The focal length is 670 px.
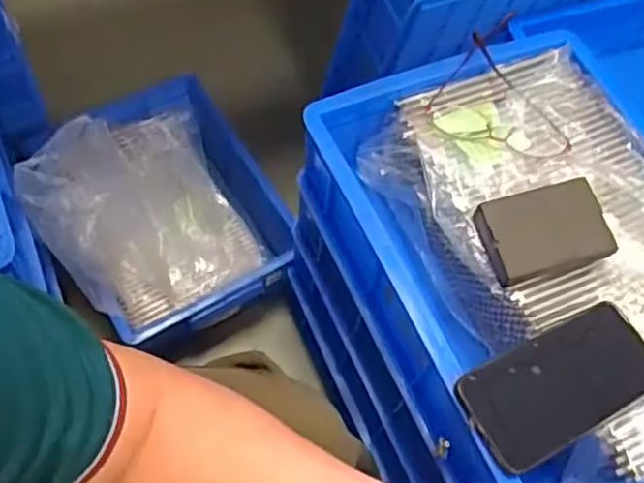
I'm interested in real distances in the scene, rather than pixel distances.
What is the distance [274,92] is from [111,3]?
34.9cm

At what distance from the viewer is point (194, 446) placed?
33.5 centimetres

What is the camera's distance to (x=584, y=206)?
55.3cm

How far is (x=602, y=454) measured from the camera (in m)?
0.503

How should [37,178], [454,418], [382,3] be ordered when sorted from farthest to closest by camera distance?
[382,3] → [37,178] → [454,418]

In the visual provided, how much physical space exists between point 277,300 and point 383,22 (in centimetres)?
39.9

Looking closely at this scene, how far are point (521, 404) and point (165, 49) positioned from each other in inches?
39.24

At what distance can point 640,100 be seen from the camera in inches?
36.24

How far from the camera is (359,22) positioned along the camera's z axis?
2.637 ft

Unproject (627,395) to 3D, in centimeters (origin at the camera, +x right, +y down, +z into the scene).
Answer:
(22.8, 11.5, 50.1)

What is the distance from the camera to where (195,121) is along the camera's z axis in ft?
3.085

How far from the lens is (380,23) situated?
0.784 meters

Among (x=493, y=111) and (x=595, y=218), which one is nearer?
(x=595, y=218)

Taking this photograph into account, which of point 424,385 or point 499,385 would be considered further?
point 424,385

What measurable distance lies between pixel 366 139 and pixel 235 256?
0.293 meters

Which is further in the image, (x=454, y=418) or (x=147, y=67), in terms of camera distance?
(x=147, y=67)

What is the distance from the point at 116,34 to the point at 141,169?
1.559 ft

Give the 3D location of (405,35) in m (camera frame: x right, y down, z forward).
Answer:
(0.099, -0.245, 0.787)

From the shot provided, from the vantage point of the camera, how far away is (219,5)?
3.992 feet

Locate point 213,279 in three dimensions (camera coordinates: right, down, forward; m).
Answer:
(-0.133, 0.046, 0.819)

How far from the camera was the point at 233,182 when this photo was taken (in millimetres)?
978

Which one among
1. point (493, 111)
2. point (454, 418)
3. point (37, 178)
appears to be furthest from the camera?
point (37, 178)

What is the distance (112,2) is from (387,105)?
0.761m
